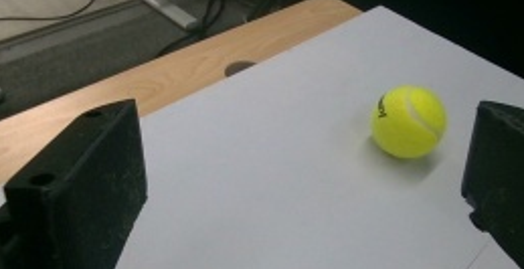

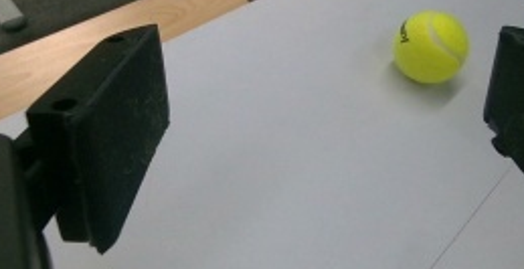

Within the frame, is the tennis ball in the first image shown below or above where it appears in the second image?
Below.

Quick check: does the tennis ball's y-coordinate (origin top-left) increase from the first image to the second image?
No.

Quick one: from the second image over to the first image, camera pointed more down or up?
Up.

